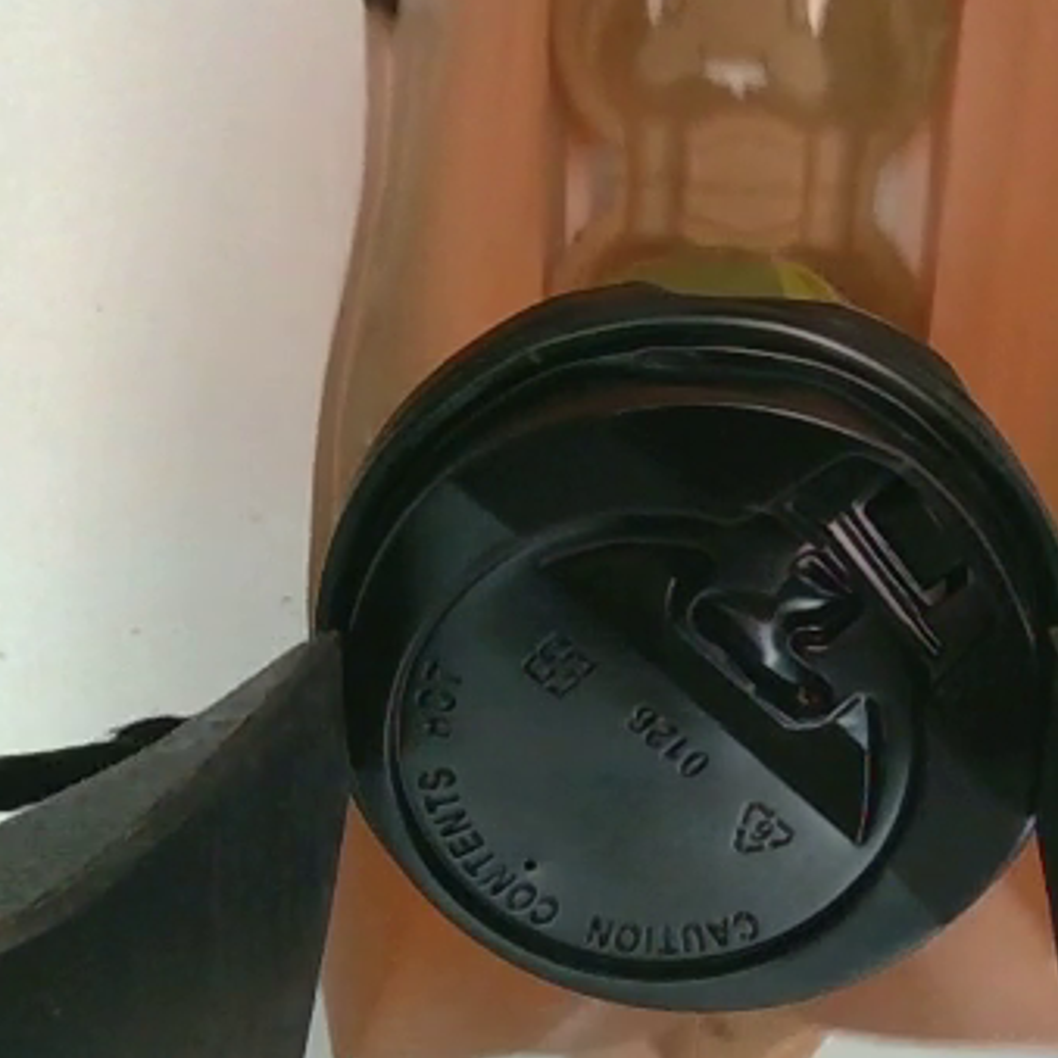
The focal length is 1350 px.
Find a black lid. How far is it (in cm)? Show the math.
Location: (700, 672)
Edge pixels: (666, 1010), (716, 300)
Size in pixels = sqrt((716 - 666)**2 + (1010 - 300)**2) = 712 px
True size ~ 7.9 cm
Distance = focal length * true size / size in pixels = 1350 * 7.9 / 712 = 15.0 cm
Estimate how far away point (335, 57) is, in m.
0.355
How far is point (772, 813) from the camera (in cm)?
14.7
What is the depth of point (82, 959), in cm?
8.0
